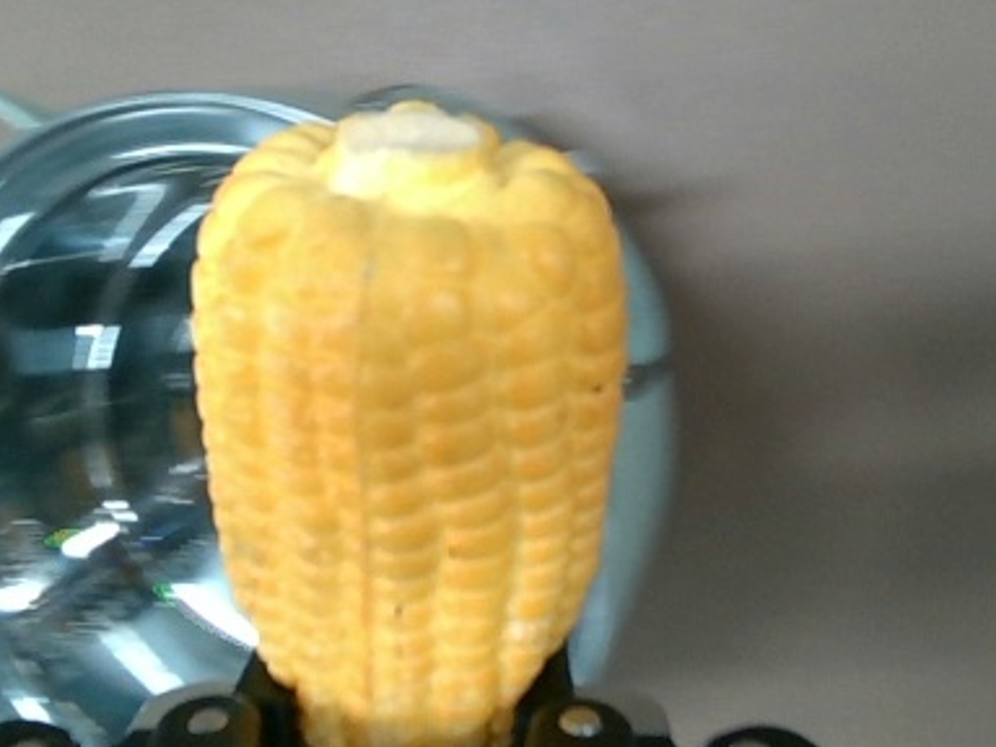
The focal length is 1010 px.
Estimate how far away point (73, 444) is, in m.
0.335
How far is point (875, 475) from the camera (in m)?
0.364
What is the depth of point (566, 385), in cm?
10.2
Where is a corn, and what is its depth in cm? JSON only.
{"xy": [408, 278], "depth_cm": 9.5}
